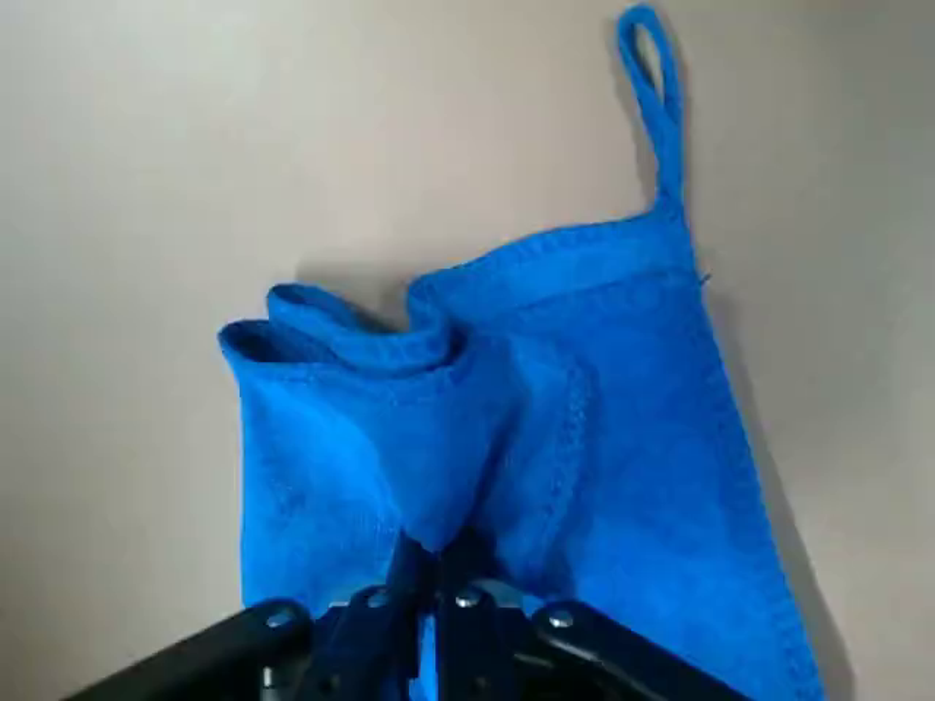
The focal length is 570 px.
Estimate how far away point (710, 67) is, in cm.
13.0
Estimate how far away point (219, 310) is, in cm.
17.1
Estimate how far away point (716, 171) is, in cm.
13.4
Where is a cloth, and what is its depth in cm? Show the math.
Position in the image: (550, 409)
Opposite edges: (245, 465), (718, 354)
Size in pixels = √((718 − 245)² + (465 − 354)²) = 486 px
Physical size ≈ 13.4 cm
Distance = focal length × physical size / size in pixels = 570 × 13.4 / 486 = 15.7 cm
